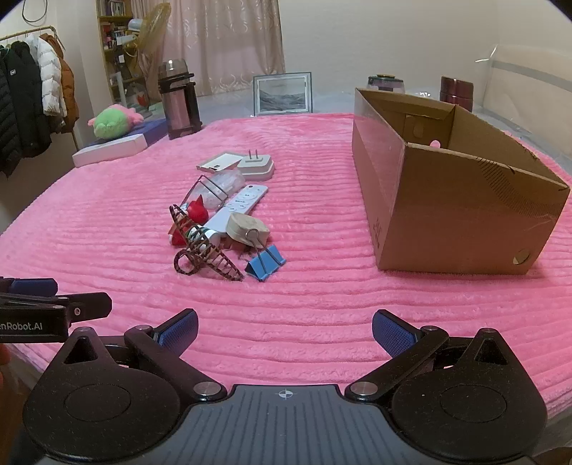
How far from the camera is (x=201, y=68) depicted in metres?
1.867

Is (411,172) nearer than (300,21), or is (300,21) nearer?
(411,172)

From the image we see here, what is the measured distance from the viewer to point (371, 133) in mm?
291

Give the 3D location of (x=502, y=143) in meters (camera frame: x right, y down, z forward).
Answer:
(0.316, -0.149, 0.268)

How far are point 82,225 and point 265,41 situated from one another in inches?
79.98

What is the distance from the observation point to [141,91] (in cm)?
189.7

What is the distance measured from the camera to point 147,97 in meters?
1.950

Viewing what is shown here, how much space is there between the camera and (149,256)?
12.89 inches

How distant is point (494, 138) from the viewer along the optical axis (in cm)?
28.7

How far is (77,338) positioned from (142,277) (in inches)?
9.79

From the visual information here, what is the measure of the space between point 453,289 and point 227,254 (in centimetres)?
25.7

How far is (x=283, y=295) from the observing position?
0.848ft

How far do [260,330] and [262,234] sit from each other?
0.409 ft

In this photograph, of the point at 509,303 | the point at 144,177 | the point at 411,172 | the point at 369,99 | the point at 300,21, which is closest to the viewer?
the point at 411,172

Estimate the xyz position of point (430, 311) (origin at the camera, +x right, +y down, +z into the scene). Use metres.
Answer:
(0.137, 0.059, 0.219)

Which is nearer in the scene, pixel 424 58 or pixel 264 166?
pixel 264 166

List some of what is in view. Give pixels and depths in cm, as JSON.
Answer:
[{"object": "brown cardboard box", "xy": [461, 200], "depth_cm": 19.1}]

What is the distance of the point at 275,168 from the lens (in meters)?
0.490
